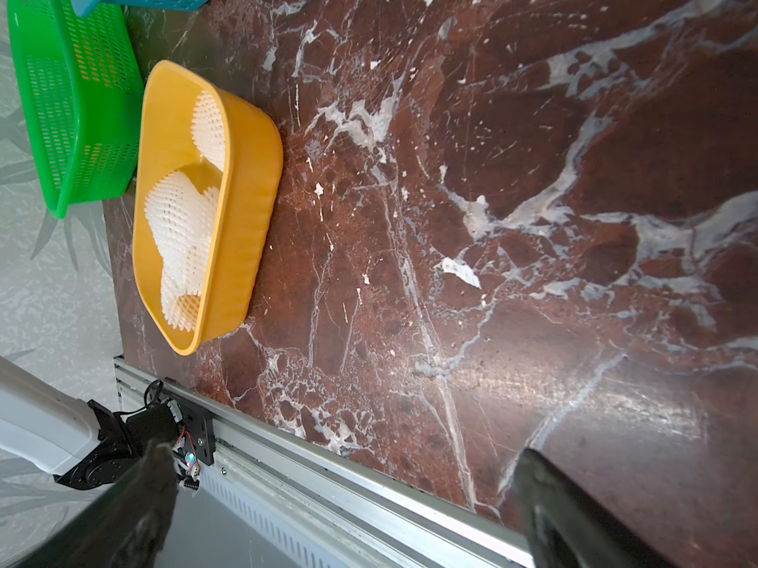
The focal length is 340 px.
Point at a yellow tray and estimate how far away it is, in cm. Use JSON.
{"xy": [253, 141], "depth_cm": 27.0}
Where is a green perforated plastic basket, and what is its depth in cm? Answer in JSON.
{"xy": [78, 78], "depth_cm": 38.3}
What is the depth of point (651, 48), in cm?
14.8
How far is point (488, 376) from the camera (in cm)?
20.9
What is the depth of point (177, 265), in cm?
31.8
